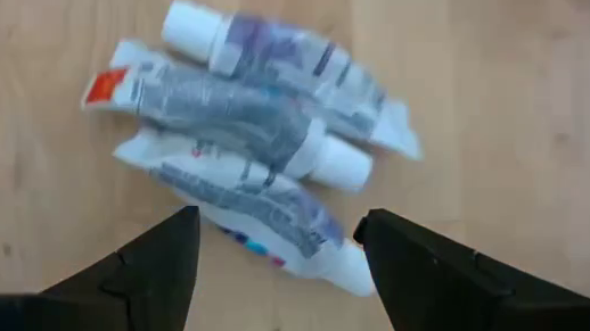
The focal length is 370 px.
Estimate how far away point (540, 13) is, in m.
0.17
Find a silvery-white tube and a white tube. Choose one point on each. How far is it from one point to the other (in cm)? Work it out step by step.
Silvery-white tube: pixel (228, 112), depth ≈ 11.8 cm
White tube: pixel (254, 201), depth ≈ 12.5 cm
Difference in the image plane ≈ 3.1 cm
Depth difference = 12.5 - 11.8 = 0.7 cm
Total distance = √(difference in the image plane² + depth difference²) = √(3.1² + 0.7²) = 3.2 cm
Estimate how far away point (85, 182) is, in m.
0.13
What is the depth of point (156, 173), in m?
0.12
